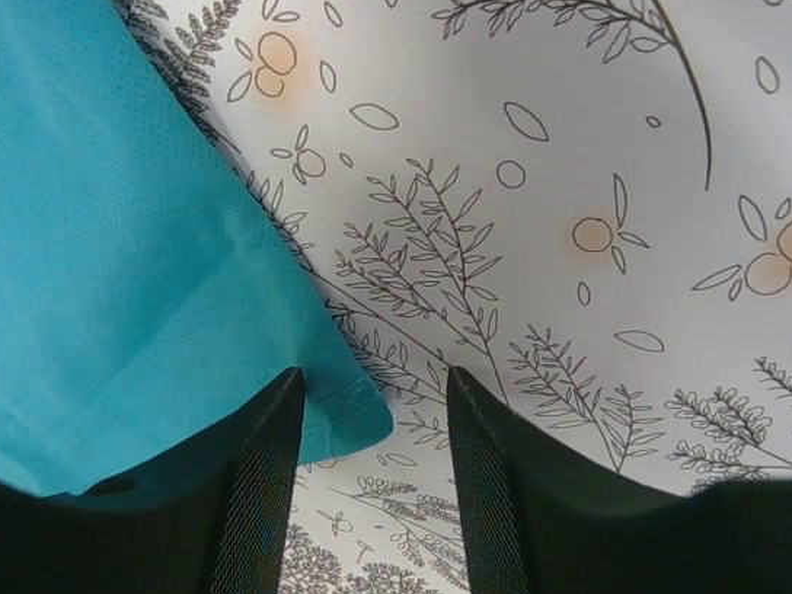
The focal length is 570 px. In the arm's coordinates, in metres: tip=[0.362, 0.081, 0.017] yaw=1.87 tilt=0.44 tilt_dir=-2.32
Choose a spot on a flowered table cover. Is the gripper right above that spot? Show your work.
Flowered table cover: at (548, 171)
Spot straight below the gripper: (379, 364)
Error right in the picture: about 0.037 m
Error up in the picture: about 0.055 m
Picture right, in the arm's axes = (cos(yaw), sin(yaw)) = (cos(1.87), sin(1.87)) = (-0.295, 0.956)
Picture up, in the arm's axes = (-sin(yaw), cos(yaw)) = (-0.956, -0.295)
Move = error right * picture right + error up * picture up = 0.037 * (-0.295, 0.956) + 0.055 * (-0.956, -0.295) = (-0.063, 0.019) m
Goal = tip + move = (0.362, 0.081) + (-0.063, 0.019) = (0.299, 0.100) m
Distance to move = sqrt((-0.063)^2 + 0.019^2) = 0.066 m
Lined up (within 0.02 m)? 0.066 >= 0.02, so no
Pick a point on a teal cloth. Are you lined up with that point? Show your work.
Teal cloth: at (108, 294)
Spot straight below the gripper: (379, 364)
Error right in the picture: about -0.077 m
Error up in the picture: about 0.013 m
Picture right, in the arm's axes = (cos(yaw), sin(yaw)) = (cos(1.87), sin(1.87)) = (-0.295, 0.956)
Picture up, in the arm's axes = (-sin(yaw), cos(yaw)) = (-0.956, -0.295)
Move = error right * picture right + error up * picture up = -0.077 * (-0.295, 0.956) + 0.013 * (-0.956, -0.295) = (0.010, -0.077) m
Goal = tip + move = (0.362, 0.081) + (0.010, -0.077) = (0.372, 0.004) m
Distance to move = sqrt(0.010^2 + (-0.077)^2) = 0.078 m
Lined up (within 0.02 m)? 0.078 >= 0.02, so no
